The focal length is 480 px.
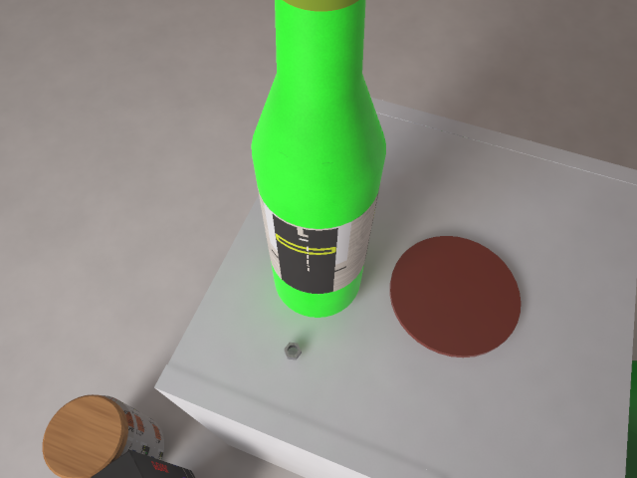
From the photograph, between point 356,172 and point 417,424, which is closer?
point 356,172

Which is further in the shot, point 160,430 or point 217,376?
point 160,430

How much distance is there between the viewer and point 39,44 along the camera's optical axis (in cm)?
88.0

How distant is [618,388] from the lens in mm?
298

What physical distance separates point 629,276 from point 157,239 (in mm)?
563

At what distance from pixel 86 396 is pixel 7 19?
822 millimetres

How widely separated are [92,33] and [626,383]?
97.8cm

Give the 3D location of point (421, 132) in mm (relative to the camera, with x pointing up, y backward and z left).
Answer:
(88, -399, -85)

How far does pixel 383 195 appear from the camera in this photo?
36.8 centimetres

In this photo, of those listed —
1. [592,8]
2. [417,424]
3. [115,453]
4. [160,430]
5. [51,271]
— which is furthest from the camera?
[592,8]

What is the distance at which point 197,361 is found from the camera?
304 millimetres

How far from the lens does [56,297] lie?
2.087ft

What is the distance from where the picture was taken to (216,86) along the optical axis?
2.724ft

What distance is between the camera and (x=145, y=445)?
0.482m

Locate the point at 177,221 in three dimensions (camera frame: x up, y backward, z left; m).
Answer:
(0.025, -0.695, 0.203)

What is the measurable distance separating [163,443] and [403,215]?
38.7 cm

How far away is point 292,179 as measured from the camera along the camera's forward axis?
0.641 ft
